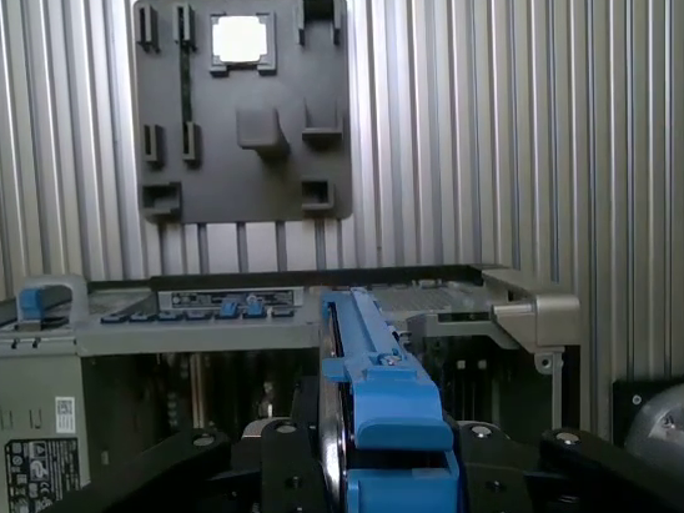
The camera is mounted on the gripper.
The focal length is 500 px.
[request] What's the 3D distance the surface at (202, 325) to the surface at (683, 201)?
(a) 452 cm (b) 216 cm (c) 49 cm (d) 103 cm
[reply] c
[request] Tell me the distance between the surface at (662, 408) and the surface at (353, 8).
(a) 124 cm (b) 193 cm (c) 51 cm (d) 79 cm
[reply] c
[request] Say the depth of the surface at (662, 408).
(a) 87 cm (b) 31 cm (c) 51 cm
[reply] c
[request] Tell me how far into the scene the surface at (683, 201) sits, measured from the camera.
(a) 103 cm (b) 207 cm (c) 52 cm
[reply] c
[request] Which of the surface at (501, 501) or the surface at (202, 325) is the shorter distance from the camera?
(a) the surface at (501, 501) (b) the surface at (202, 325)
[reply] a
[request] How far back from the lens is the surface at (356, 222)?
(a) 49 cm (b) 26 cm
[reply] a
